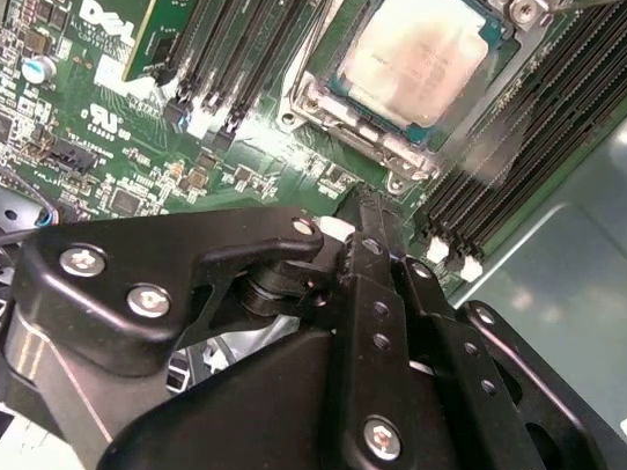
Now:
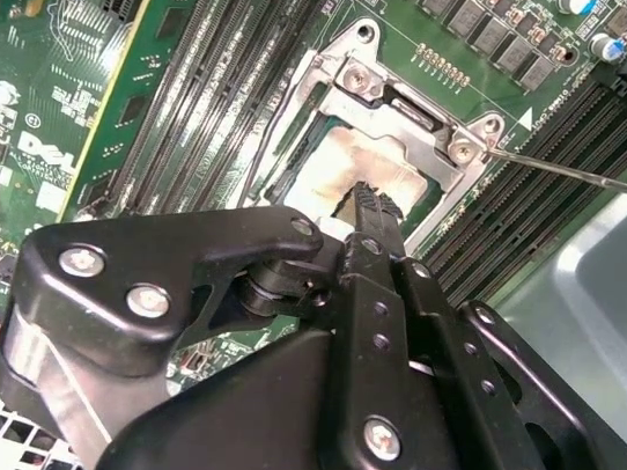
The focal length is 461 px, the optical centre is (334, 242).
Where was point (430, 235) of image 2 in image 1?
[485, 114]
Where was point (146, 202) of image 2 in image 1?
[204, 74]
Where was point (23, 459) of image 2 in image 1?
hidden
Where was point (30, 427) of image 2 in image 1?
hidden
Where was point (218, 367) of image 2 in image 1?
hidden
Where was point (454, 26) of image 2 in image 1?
out of view
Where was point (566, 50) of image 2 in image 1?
out of view
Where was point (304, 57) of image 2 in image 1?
out of view
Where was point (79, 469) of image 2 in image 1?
hidden
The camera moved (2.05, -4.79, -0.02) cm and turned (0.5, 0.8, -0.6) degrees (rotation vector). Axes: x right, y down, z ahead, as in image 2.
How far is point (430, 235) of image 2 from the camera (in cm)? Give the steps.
Same point in image 1: (485, 114)
Lens distortion: small
Without the rotation = (485, 114) rotated by (-0.5, -0.8, 0.6) degrees = (479, 120)
Disparity in y = 120 - 235 = -115 px
Pixels from centre = 120 - 242 = -122 px
Depth = (focal length × move down - pixels from centre × move ahead) / disparity = (461 × (-4.79) - (-122) × (-0.02)) / (-115) = (-2208.19 - 2.44) / (-115) = -2210.63 / (-115) = 19.2 cm
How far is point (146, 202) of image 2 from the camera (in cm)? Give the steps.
Same point in image 1: (204, 74)
Lens distortion: small
Without the rotation = (204, 74) rotated by (-0.5, -0.8, 0.6) degrees = (199, 76)
Disparity in y = 76 - 202 = -126 px
Pixels from centre = 76 - 242 = -166 px
Depth = (focal length × move down - pixels from centre × move ahead) / disparity = (461 × (-4.79) - (-166) × (-0.02)) / (-126) = (-2208.19 - 3.32) / (-126) = -2211.51 / (-126) = 17.6 cm
